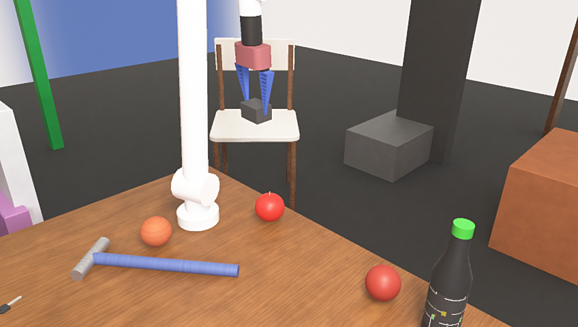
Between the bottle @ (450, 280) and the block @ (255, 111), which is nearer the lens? the bottle
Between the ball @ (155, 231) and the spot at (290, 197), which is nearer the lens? the ball @ (155, 231)
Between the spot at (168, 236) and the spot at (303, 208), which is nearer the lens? the spot at (168, 236)
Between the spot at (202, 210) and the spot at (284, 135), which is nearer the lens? the spot at (202, 210)
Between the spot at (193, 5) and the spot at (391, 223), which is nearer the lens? the spot at (193, 5)
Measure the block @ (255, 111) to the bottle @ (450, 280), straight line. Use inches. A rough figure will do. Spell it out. twenty-six inches
